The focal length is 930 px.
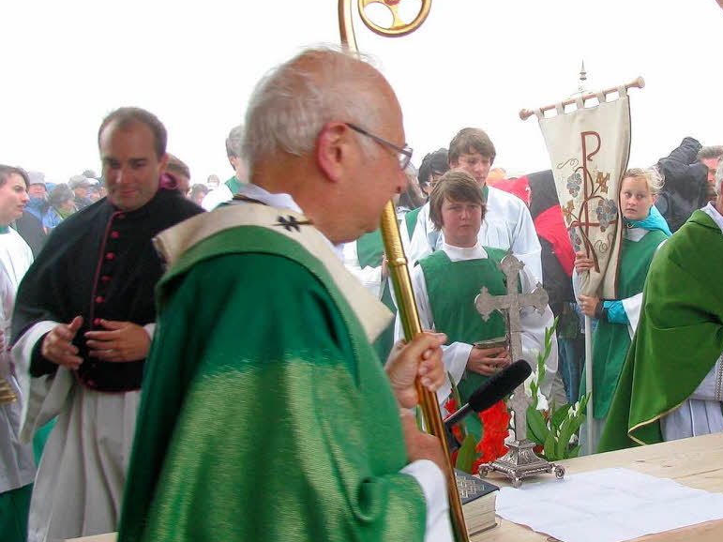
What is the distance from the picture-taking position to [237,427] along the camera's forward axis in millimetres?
1174

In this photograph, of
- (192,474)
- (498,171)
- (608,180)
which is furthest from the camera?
(498,171)

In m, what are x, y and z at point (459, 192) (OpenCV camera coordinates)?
(0.44, -0.35, 4.12)

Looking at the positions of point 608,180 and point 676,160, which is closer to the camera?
point 608,180

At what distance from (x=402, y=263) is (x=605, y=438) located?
254cm

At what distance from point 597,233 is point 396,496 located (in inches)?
145

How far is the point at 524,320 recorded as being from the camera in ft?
13.4

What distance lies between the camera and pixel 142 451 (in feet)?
4.34

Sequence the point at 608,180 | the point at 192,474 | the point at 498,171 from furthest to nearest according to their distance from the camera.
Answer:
the point at 498,171 > the point at 608,180 > the point at 192,474

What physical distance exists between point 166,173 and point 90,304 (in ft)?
1.59

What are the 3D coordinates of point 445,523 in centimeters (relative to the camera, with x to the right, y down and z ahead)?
(12, 36, 133)

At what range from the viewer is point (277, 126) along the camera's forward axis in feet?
4.61

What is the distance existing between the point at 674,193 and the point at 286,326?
223 inches

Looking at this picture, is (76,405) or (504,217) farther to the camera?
(504,217)

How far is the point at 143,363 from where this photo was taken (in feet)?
9.32

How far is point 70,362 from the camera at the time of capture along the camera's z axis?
279 cm

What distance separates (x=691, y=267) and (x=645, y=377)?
0.50 metres

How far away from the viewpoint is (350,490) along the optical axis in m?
1.16

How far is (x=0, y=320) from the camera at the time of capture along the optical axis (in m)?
3.95

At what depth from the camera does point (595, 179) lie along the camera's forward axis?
4.64 meters

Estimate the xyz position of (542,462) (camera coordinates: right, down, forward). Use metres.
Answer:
(0.50, 0.53, 2.55)

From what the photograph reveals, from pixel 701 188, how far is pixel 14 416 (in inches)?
185
